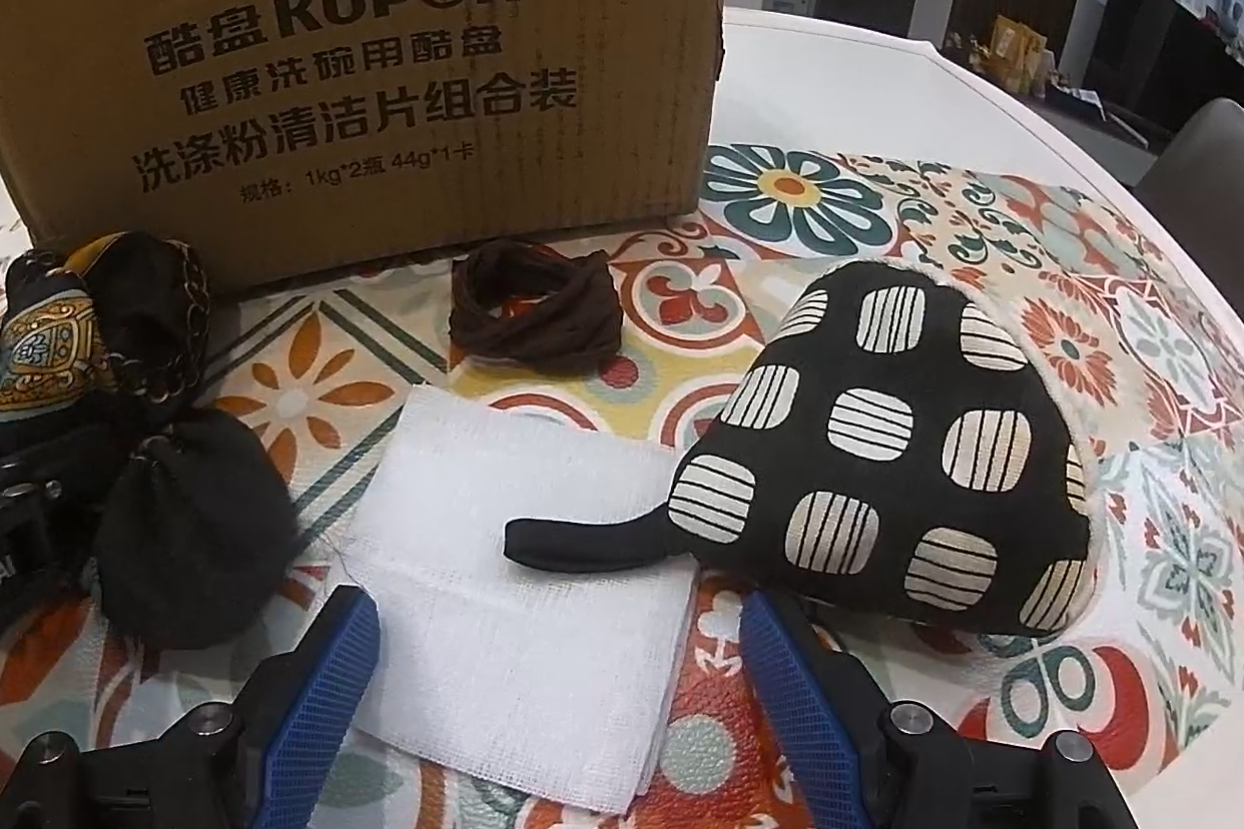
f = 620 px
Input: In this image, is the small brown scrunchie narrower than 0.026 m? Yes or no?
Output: No.
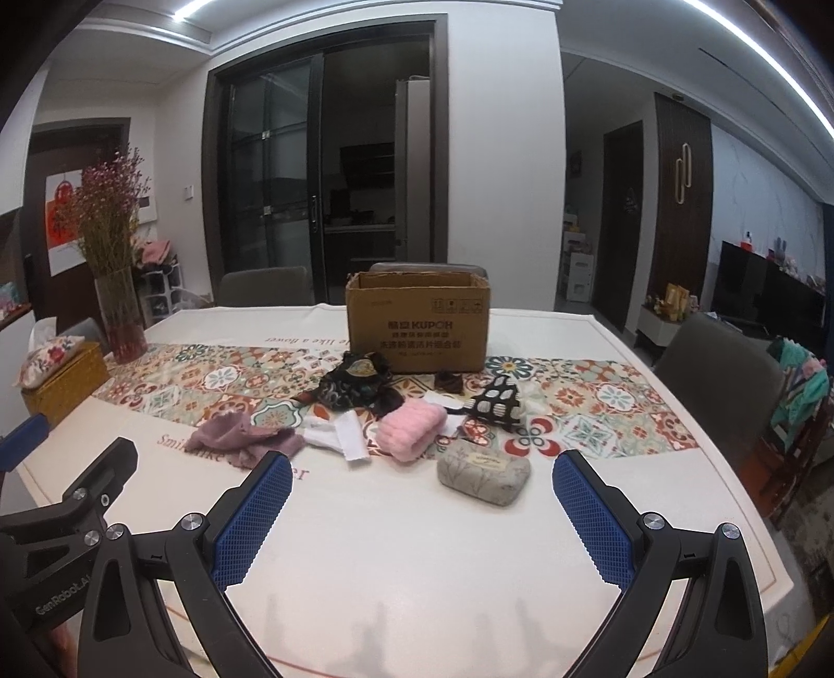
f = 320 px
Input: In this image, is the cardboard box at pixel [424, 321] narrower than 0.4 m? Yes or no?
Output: Yes.
